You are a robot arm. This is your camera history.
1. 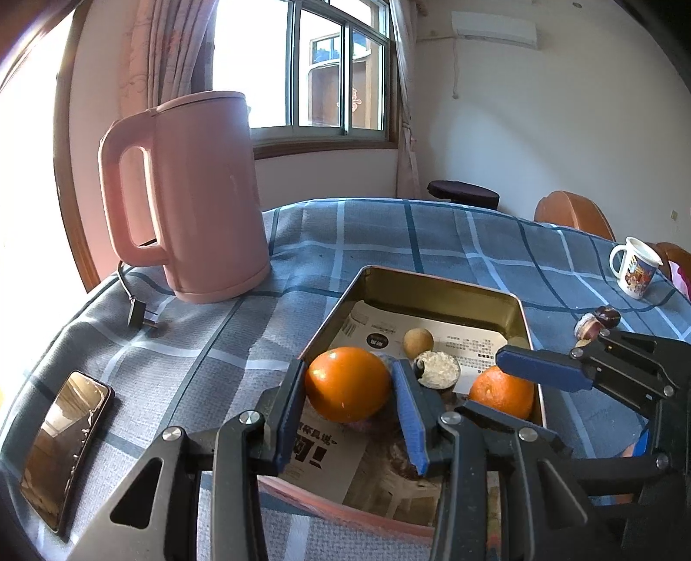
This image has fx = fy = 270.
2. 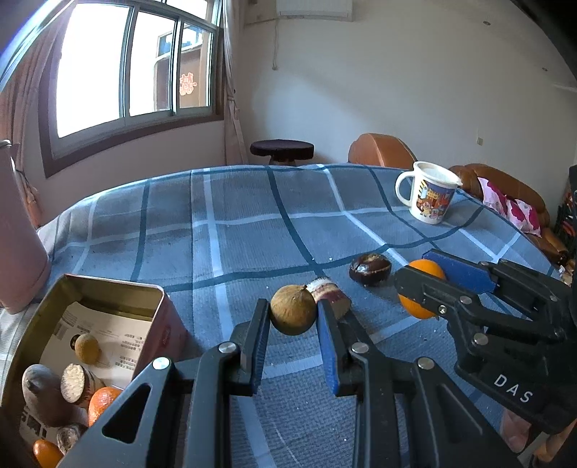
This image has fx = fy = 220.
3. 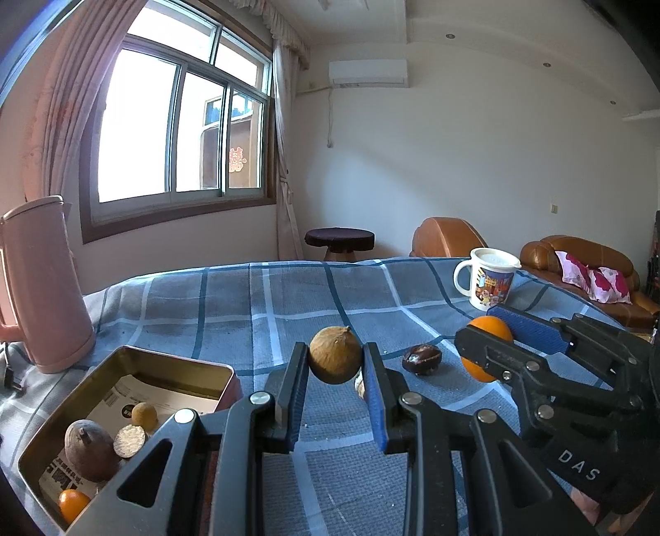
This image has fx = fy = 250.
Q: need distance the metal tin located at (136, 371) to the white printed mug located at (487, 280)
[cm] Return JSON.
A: {"value_cm": 52.1}
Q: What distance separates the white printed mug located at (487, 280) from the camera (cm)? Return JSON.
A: {"value_cm": 37.8}
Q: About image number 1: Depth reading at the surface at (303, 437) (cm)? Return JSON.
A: {"value_cm": 14.0}
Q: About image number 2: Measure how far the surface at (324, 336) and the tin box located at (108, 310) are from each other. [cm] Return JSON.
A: {"value_cm": 21.2}
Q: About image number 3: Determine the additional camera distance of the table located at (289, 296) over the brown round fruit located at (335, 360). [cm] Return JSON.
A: {"value_cm": 27.5}
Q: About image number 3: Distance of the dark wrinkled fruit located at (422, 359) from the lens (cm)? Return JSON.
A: {"value_cm": 24.8}
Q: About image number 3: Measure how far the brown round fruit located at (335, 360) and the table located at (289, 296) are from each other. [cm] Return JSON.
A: {"value_cm": 28.3}
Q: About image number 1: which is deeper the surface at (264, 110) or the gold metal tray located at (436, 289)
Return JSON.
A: {"value": "surface at (264, 110)"}
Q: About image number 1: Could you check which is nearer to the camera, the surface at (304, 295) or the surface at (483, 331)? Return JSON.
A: {"value": "surface at (483, 331)"}
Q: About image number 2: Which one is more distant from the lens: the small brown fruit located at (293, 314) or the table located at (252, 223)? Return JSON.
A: {"value": "table"}
